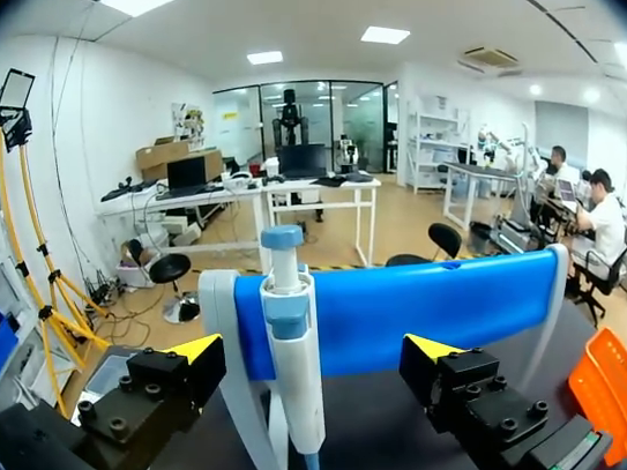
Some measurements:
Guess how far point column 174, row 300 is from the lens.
1.64 metres
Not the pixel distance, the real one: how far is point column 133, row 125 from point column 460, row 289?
3.39 metres
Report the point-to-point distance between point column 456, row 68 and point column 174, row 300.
5.56 metres
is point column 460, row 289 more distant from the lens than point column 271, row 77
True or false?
false
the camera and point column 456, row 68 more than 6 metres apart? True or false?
false
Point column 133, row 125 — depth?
2.19 metres
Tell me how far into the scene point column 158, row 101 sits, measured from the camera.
2.64 metres
